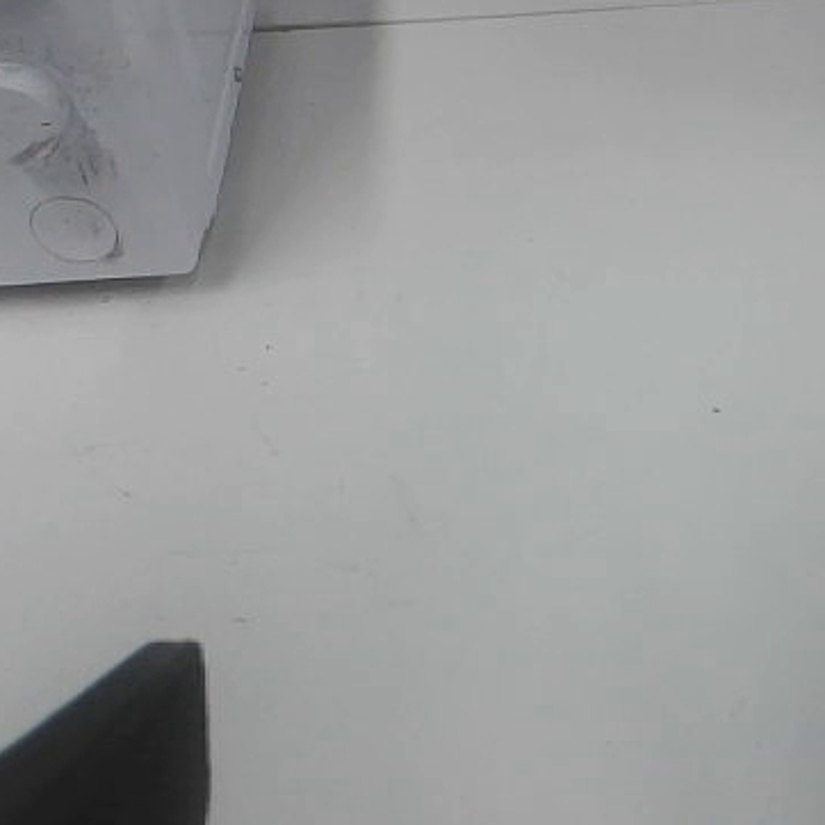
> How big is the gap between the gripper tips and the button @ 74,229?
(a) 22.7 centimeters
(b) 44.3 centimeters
(b) 44.3 centimeters
